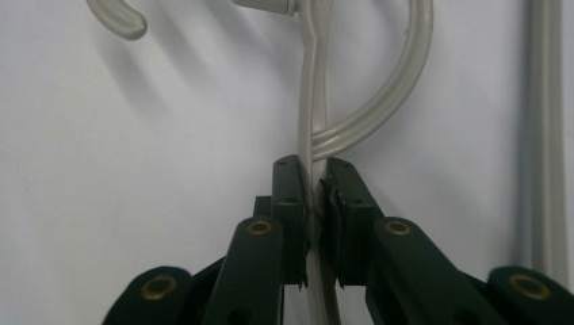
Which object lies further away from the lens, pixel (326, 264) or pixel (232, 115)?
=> pixel (232, 115)
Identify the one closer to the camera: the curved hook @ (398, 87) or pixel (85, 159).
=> the curved hook @ (398, 87)
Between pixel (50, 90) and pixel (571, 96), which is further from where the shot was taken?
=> pixel (50, 90)
